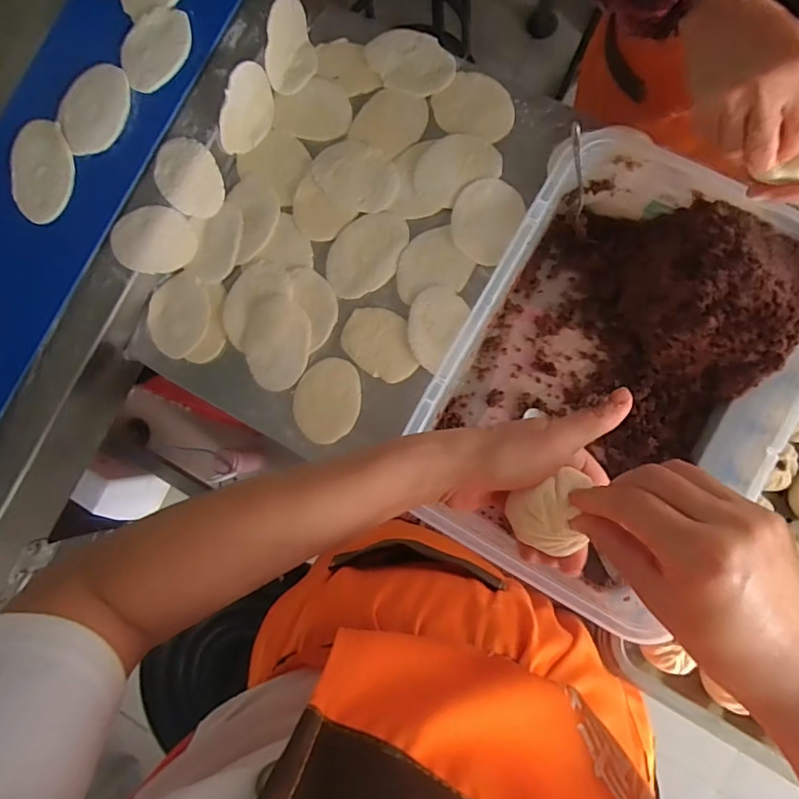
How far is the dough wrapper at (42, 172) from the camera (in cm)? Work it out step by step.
Endpoints: (42, 119), (42, 225)
Actual size ≈ 12.0 cm
Apparent size = 225 - 119 = 106 px
Focal length ≈ 510 px
Distance from the camera = focal length * actual size / apparent size = 510 * 12.0 / 106 = 57.7 cm
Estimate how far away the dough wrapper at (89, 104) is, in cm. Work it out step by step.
Endpoints: (95, 65), (94, 155)
Actual size ≈ 10.0 cm
Apparent size = sqrt((95 - 94)^2 + (155 - 65)^2) = 90 px
Distance from the camera = focal length * actual size / apparent size = 510 * 10.0 / 90 = 56.7 cm
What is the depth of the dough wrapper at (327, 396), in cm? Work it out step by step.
Endpoints: (326, 358), (326, 446)
Actual size ≈ 9.8 cm
Apparent size = 446 - 358 = 88 px
Distance from the camera = focal length * actual size / apparent size = 510 * 9.8 / 88 = 56.8 cm
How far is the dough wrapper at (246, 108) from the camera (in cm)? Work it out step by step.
Endpoints: (255, 62), (233, 155)
Actual size ≈ 10.9 cm
Apparent size = sqrt((255 - 233)^2 + (155 - 62)^2) = 96 px
Distance from the camera = focal length * actual size / apparent size = 510 * 10.9 / 96 = 57.9 cm
